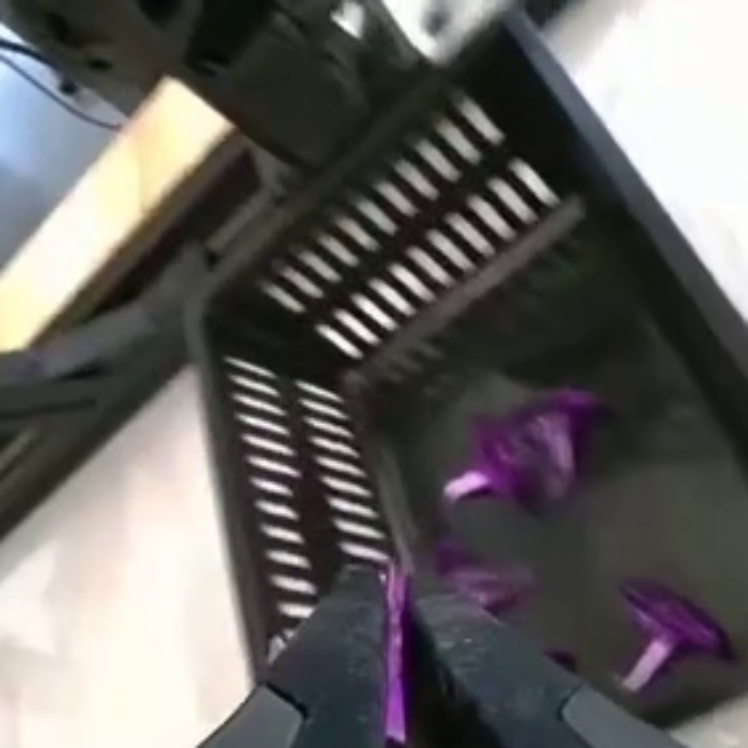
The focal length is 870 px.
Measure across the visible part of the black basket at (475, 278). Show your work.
True size ≈ 11.1 cm
Edges: (248, 643), (726, 300)
Size in pixels = √((726 - 248)² + (643 - 300)²) = 588 px
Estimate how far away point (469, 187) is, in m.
0.22
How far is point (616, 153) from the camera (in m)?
0.16
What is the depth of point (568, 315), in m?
0.22
